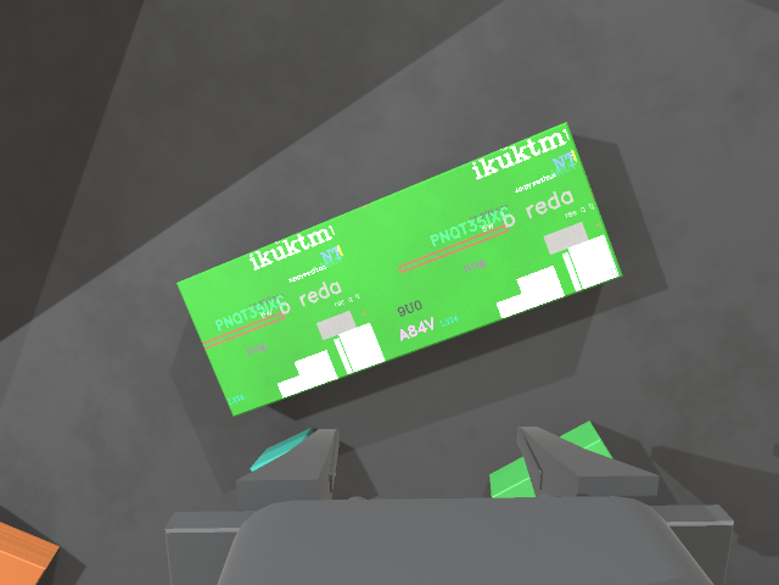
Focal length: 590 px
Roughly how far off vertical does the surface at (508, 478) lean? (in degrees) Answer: 0
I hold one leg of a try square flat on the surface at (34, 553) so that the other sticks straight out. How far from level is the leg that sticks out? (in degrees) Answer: 0
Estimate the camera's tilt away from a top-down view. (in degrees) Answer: 11
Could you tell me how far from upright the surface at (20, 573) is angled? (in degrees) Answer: 74
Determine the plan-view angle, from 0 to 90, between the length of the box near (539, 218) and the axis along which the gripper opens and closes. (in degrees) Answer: 22
